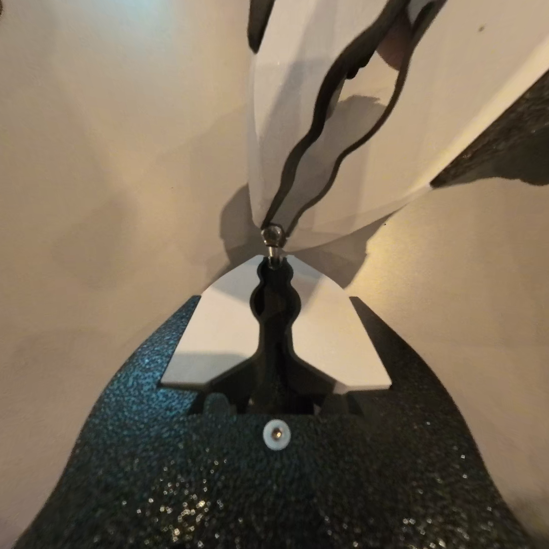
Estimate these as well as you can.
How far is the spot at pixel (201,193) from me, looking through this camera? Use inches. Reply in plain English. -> The estimated depth of the spot at pixel (201,193) from the camera is 6.3 inches.
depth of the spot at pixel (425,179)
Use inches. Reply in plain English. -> The spot at pixel (425,179) is at a depth of 2.6 inches.
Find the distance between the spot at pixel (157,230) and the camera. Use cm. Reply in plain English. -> Seen from the camera, the spot at pixel (157,230) lies at a depth of 15.4 centimetres.
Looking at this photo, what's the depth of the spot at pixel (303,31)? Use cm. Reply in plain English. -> The estimated depth of the spot at pixel (303,31) from the camera is 6.0 centimetres.
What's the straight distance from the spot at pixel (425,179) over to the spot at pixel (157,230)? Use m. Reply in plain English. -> The spot at pixel (157,230) lies at a distance from the spot at pixel (425,179) of about 0.150 metres.
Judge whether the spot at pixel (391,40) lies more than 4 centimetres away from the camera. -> Yes.
